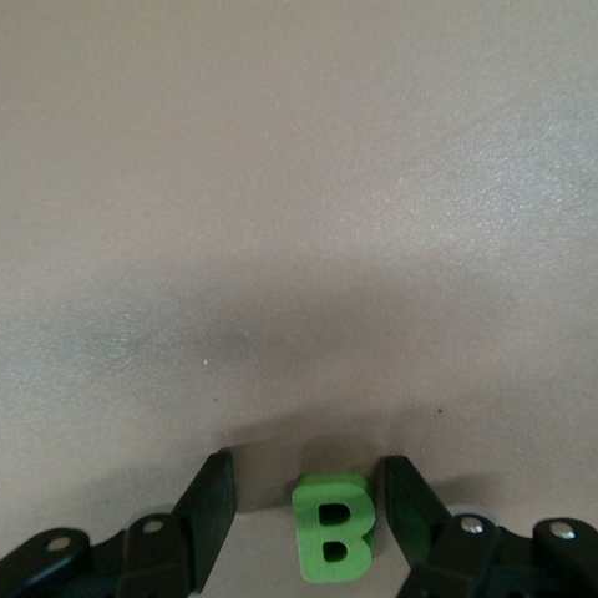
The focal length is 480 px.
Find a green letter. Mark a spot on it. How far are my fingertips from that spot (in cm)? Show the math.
Where the fingertips would meet: pixel (311, 476), depth ≈ 16.4 cm
Green letter: pixel (333, 505), depth ≈ 15.0 cm
Forward = object depth - fingertip depth = 15.0 - 16.4 = -1.4 cm
Right of the fingertips ≈ 0.8 cm
Down from the fingertips ≈ 0.4 cm
Straight-line distance = sqrt(forward^2 + right^2 + down^2) = sqrt((-1.4)^2 + 0.8^2 + 0.4^2) = 1.7 cm
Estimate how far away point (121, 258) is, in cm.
15.2
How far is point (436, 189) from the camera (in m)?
0.14
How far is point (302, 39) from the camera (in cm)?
14.3
